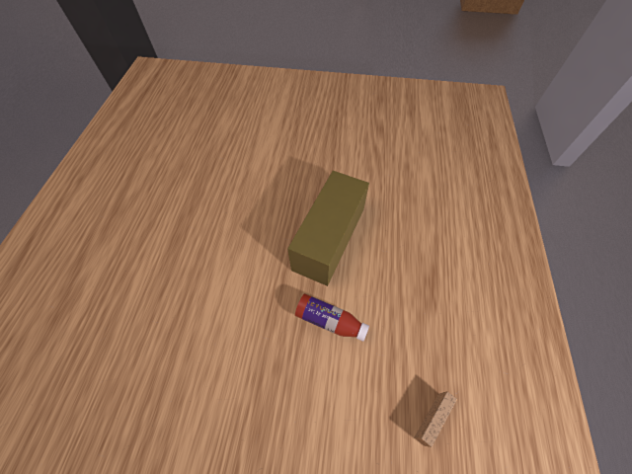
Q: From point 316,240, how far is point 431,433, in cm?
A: 35.0 centimeters
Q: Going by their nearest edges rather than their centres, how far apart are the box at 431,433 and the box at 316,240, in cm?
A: 26.7 centimeters
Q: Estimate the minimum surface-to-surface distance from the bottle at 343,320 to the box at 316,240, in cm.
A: 4.0 centimeters
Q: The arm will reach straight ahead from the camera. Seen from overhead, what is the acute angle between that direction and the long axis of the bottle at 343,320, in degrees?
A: 65 deg
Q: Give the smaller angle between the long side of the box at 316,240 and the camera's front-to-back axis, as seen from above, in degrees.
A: 25 deg
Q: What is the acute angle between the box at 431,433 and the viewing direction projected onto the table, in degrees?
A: 40 deg
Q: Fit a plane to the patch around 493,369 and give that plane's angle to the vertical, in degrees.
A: 90 deg
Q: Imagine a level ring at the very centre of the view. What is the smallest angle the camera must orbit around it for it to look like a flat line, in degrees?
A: 59 deg
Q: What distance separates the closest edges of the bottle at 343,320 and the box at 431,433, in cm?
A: 14.7 centimeters
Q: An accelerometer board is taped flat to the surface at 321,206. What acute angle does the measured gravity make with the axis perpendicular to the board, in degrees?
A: 0 deg
